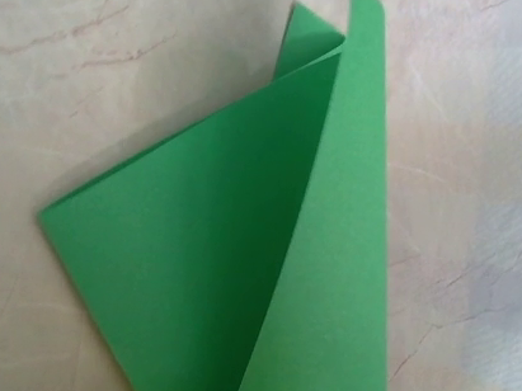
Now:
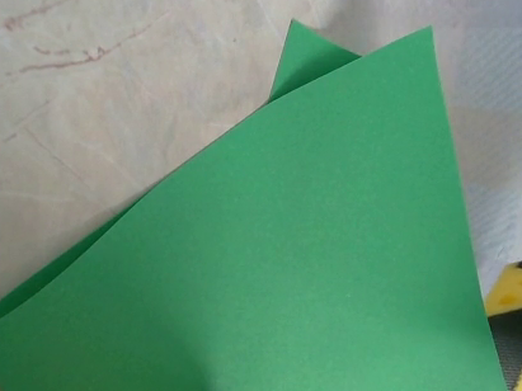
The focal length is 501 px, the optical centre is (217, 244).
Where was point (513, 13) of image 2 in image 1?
[515, 24]
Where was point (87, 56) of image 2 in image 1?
[129, 56]
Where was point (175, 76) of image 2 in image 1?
[197, 73]
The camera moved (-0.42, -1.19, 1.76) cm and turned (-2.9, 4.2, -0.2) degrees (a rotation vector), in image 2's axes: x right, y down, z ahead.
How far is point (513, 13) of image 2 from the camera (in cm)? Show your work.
Same point in image 1: (515, 24)
Lens distortion: small
Without the rotation = (515, 24) rotated by (2.9, -4.2, 0.2) degrees = (474, 4)
Shift in x = 474 - 513 = -39 px
Pixels from centre = 474 - 217 = 257 px
Depth = (focal length × move right - pixels from centre × move ahead) / shift = (501 × (-0.42) - 257 × 1.76) / (-39) = (-210.42 - 452.32) / (-39) = -662.74 / (-39) = 17.0 cm
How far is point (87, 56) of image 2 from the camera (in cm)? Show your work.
Same point in image 1: (129, 56)
Lens distortion: small
Without the rotation = (129, 56) rotated by (2.9, -4.2, 0.2) degrees = (89, 23)
Shift in y = 23 - 56 = -33 px
Pixels from centre = 23 - 244 = -221 px
Depth = (focal length × move down - pixels from centre × move ahead) / shift = (501 × (-1.19) - (-221) × 1.76) / (-33) = (-596.19 - (-388.96)) / (-33) = -207.23 / (-33) = 6.3 cm
